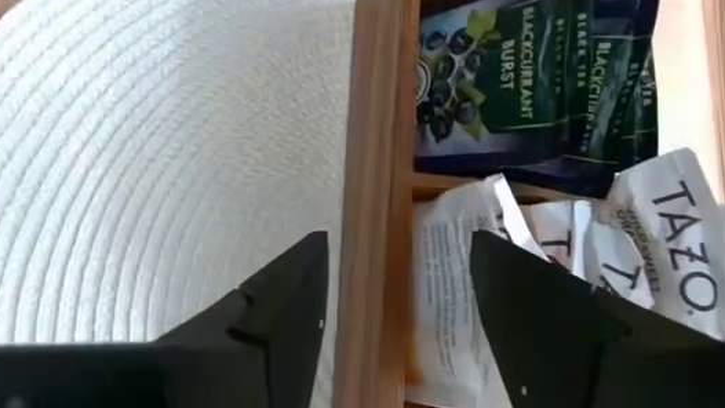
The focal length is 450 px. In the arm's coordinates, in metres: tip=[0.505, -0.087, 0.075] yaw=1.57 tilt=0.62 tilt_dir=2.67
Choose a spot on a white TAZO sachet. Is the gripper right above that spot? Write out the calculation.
White TAZO sachet: at (662, 206)
Spot straight below the gripper: (354, 249)
Error right in the image ~ 0.070 m
Error up in the image ~ 0.012 m
Image right, in the arm's axes = (cos(yaw), sin(yaw)) = (cos(1.57), sin(1.57)) = (0.001, 1.000)
Image up, in the arm's axes = (-sin(yaw), cos(yaw)) = (-1.000, 0.001)
Move = error right * image right + error up * image up = 0.070 * (0.001, 1.000) + 0.012 * (-1.000, 0.001) = (-0.012, 0.070) m
Target = tip + move = (0.505, -0.087) + (-0.012, 0.070) = (0.493, -0.017) m
Distance to move = sqrt((-0.012)**2 + 0.070**2) = 0.071 m
Lined up (within 0.02 m)? 0.071 >= 0.02, so no
